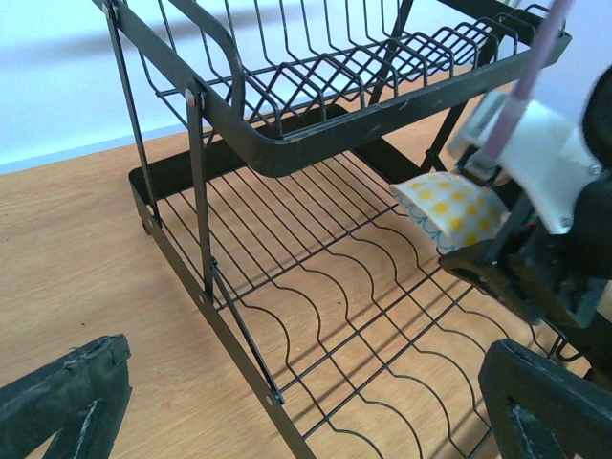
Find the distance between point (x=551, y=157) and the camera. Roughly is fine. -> The range from the camera to point (x=551, y=157) is 20 centimeters.
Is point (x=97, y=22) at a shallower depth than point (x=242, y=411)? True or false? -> false
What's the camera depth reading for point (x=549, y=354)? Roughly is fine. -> The camera's distance to point (x=549, y=354) comes out to 37 centimeters.
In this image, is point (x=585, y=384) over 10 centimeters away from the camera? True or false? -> false
